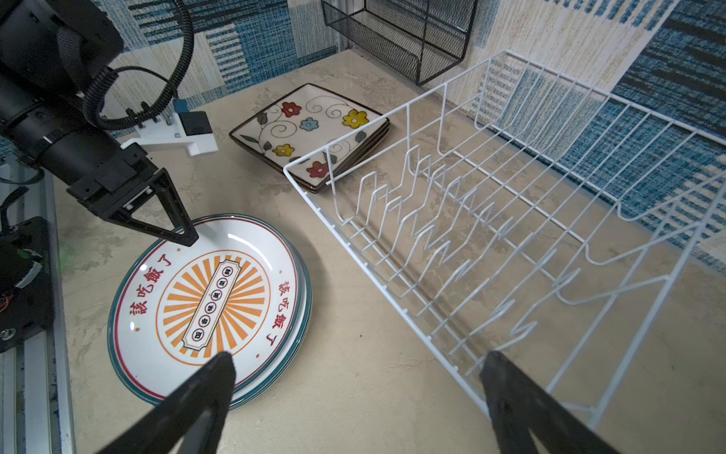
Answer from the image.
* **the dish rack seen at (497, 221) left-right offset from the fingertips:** 21 centimeters to the right
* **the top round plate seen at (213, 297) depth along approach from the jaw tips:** 19 centimeters
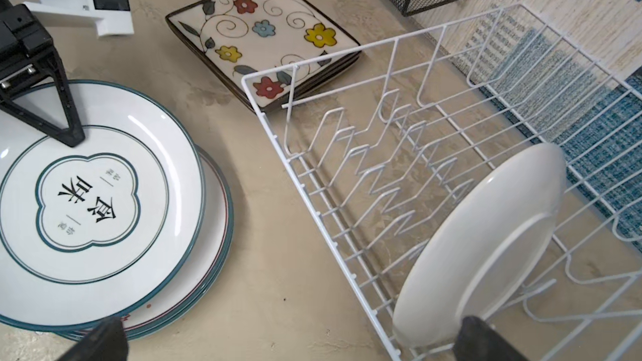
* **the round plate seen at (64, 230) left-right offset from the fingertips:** 21 centimeters to the left
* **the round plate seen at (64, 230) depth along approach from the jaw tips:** 18 centimeters
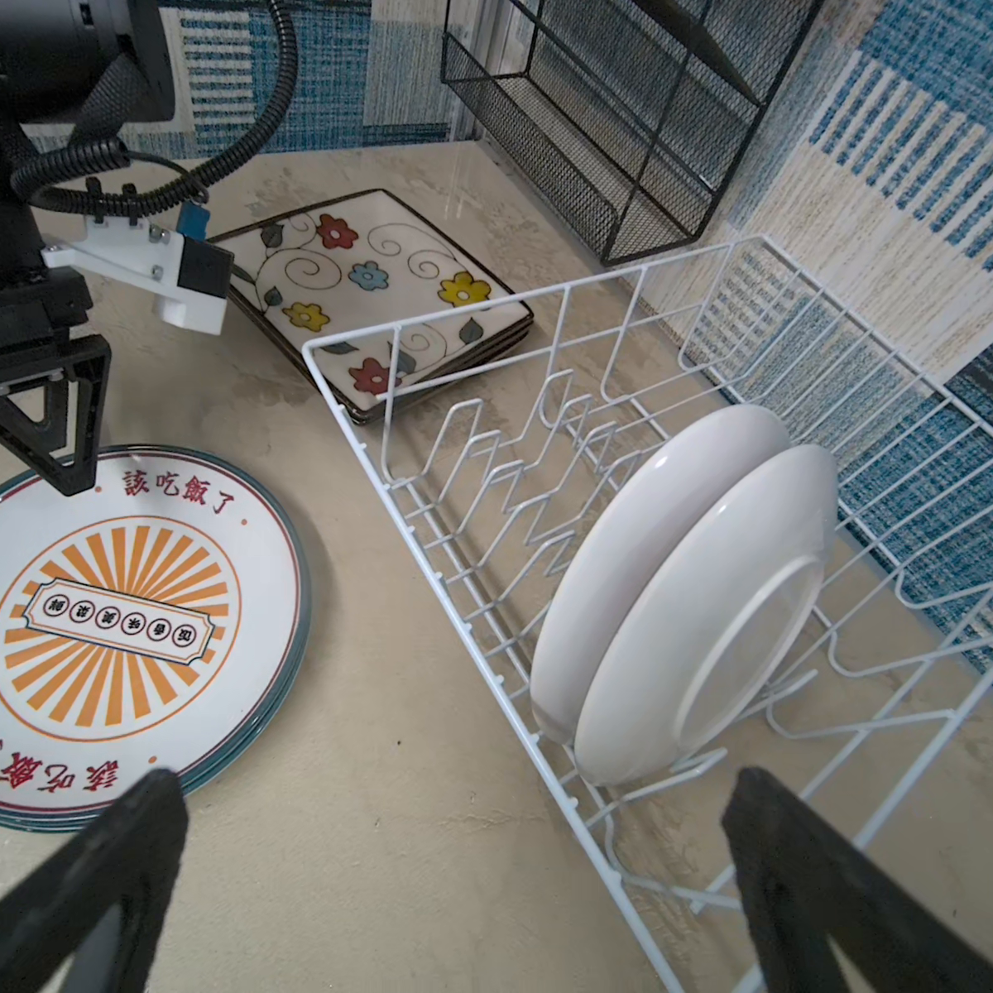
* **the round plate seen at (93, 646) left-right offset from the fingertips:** 21 centimeters to the left
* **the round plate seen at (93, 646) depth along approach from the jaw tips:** 18 centimeters
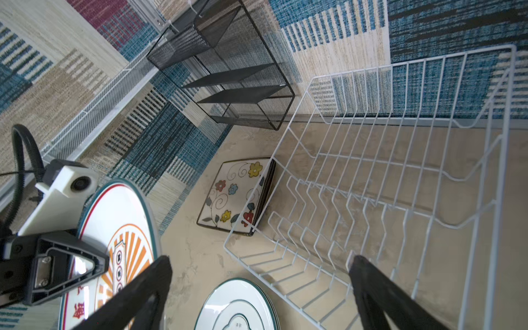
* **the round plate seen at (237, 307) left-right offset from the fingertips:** 5 centimeters to the left
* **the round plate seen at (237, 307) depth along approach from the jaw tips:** 16 centimeters
